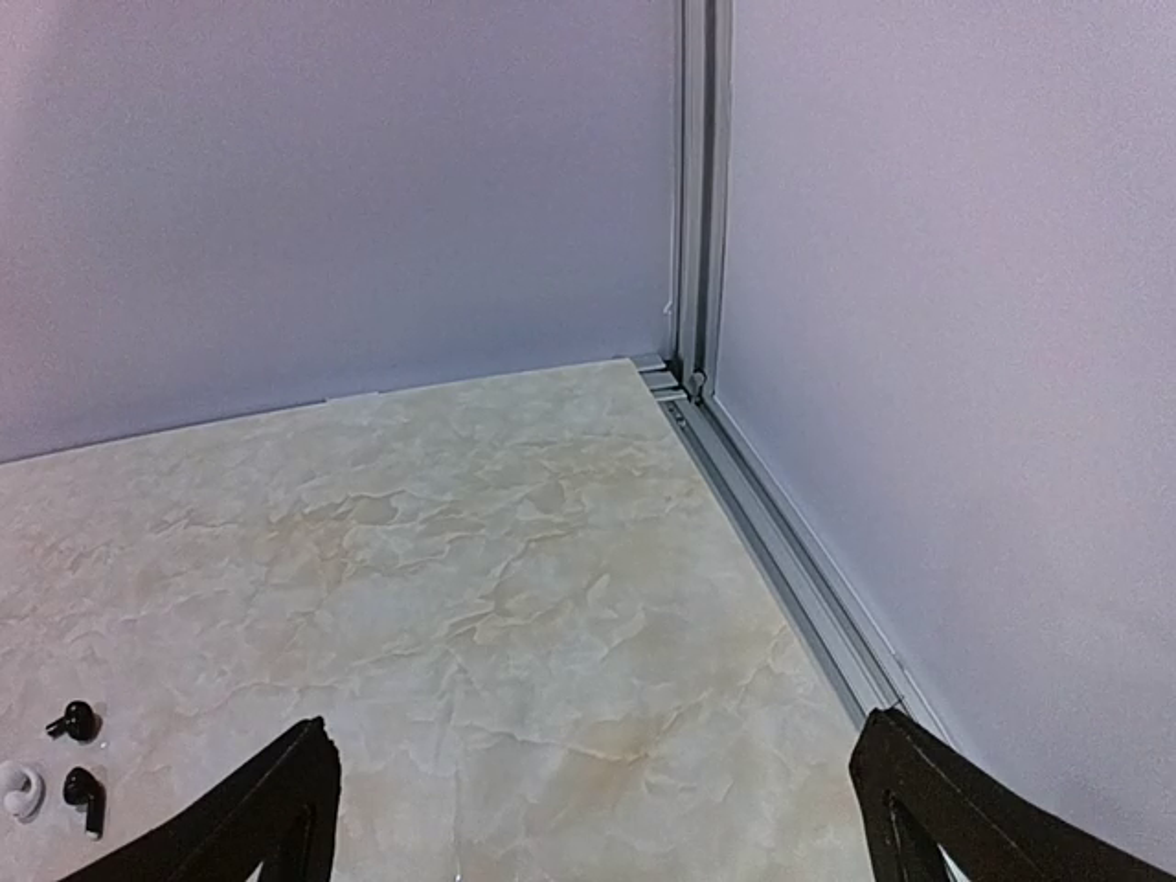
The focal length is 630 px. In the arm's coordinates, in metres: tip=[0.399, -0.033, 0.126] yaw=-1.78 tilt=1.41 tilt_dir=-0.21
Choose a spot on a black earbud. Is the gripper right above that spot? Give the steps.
Black earbud: pixel (79, 721)
Where the gripper would land: below the image
Offset right in the image ~ -0.234 m
Offset up in the image ~ 0.046 m
Image right, in the arm's axes = (cos(yaw), sin(yaw)) = (cos(-1.78), sin(-1.78)) = (-0.208, -0.978)
Image up, in the arm's axes = (-sin(yaw), cos(yaw)) = (0.978, -0.208)
Move = offset right * image right + offset up * image up = -0.234 * (-0.208, -0.978) + 0.046 * (0.978, -0.208) = (0.094, 0.219) m
New position = tip + move = (0.399, -0.033) + (0.094, 0.219) = (0.493, 0.186) m
Distance to move = sqrt(0.094**2 + 0.219**2) = 0.238 m
Lined up (within 0.02 m)? 0.238 >= 0.02, so no
